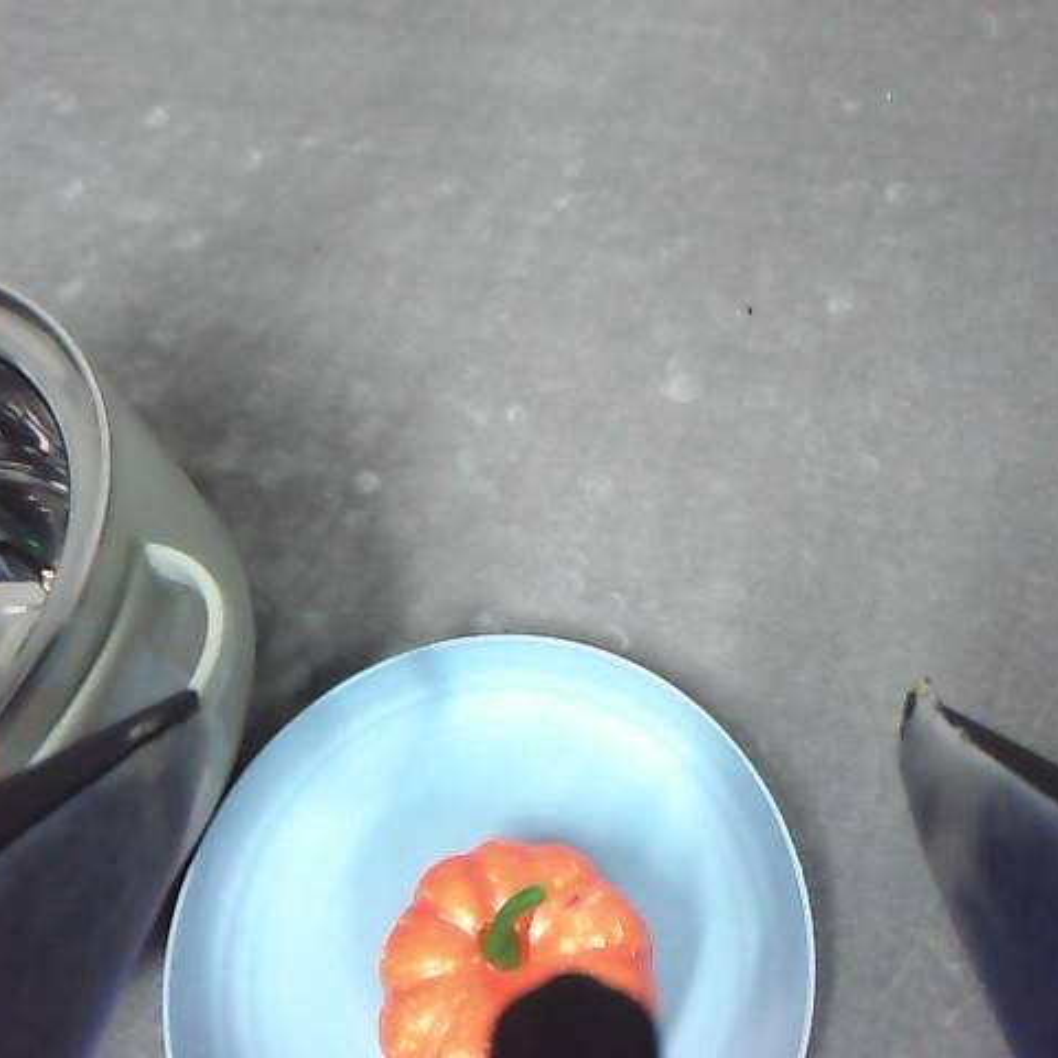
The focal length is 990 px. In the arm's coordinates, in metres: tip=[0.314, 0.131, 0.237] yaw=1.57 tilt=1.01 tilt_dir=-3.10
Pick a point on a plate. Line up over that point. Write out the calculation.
Plate: at (342, 882)
Spot straight below the gripper: (587, 991)
Gap right in the picture ≈ -0.085 m
Gap up in the picture ≈ 0.046 m
Picture right, in the arm's axes = (cos(yaw), sin(yaw)) = (cos(1.57), sin(1.57)) = (0.001, 1.000)
Picture up, in the arm's axes = (-sin(yaw), cos(yaw)) = (-1.000, 0.001)
Move = gap right · picture right + gap up · picture up = -0.085 · (0.001, 1.000) + 0.046 · (-1.000, 0.001) = (-0.046, -0.085) m
Target = tip + move = (0.314, 0.131) + (-0.046, -0.085) = (0.268, 0.046) m
Length of the move = √((-0.046)² + (-0.085)²) = 0.097 m
Already lined up (within 0.02 m)? 0.097 ≥ 0.02, so no
